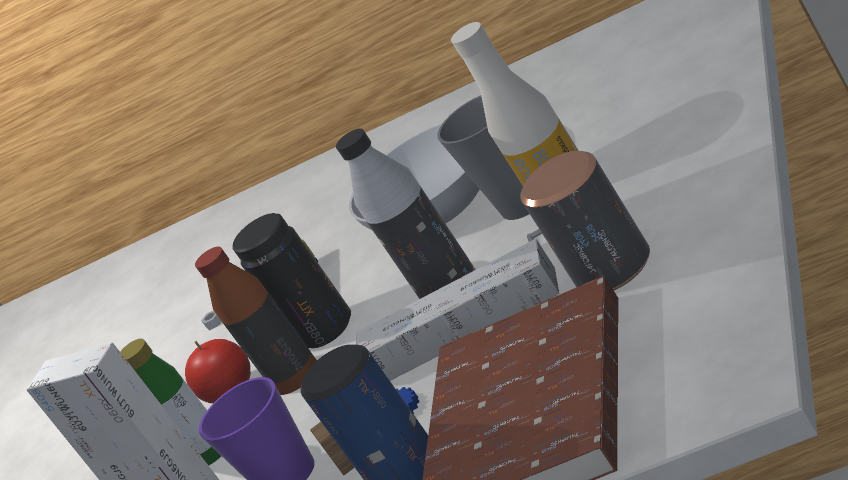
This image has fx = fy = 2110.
Say the depth of the can located at 585,220. (Unit: metres) Round it. Leave out the unit.
1.8
Please estimate how far the can located at 585,220 lies from the bottle located at 255,321. (Unit: metres) Round it. Leave out the unit.
0.4
How far does the camera sit from the book located at 531,394 in metres? Round it. Leave out the unit.
1.7
Along the viewing direction, how far away is the point at 243,430 in metres? Round it. Leave out the unit.
1.8
I want to know how far the point at 55,60 is from the box located at 460,309. (Unit: metres) Round it. Leave out the unit.
0.8
